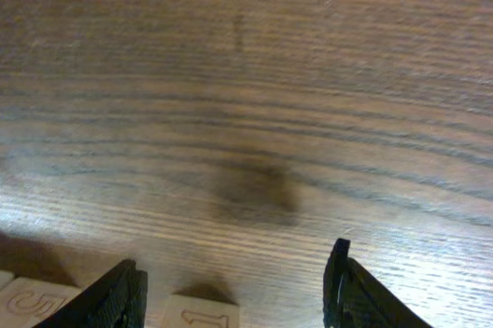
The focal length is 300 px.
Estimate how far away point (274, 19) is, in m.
0.100
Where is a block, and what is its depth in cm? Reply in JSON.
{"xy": [197, 317], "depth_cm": 11.9}
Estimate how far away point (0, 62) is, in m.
0.111
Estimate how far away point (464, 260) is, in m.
0.114
